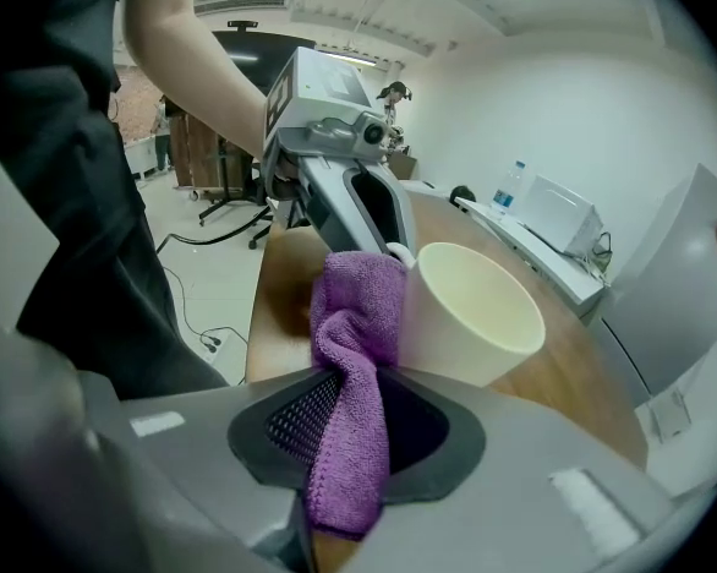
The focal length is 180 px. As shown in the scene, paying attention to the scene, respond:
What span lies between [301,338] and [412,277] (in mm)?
99

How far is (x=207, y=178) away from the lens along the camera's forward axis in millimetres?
1532

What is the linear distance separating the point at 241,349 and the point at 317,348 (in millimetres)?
942

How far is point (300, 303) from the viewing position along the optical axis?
16.9 centimetres

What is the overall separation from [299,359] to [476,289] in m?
0.136

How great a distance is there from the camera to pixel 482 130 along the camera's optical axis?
1.454 meters

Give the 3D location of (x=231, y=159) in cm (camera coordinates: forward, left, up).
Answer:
(137.1, 125.4, 122.5)

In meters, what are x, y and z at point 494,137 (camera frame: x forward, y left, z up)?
(1.354, -1.477, 1.590)

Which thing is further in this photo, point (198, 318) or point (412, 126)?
point (412, 126)

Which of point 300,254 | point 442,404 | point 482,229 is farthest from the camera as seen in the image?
point 482,229

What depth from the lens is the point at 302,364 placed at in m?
0.129

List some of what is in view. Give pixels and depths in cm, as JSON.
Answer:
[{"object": "purple cloth", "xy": [354, 325], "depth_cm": 10.8}]

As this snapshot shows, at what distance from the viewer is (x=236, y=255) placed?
1241mm

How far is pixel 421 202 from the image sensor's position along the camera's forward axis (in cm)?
54.7

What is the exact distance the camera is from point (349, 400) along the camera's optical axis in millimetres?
93

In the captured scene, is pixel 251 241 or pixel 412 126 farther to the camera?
pixel 412 126

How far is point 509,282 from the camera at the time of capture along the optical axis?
0.326 ft

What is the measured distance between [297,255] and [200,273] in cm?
131.7
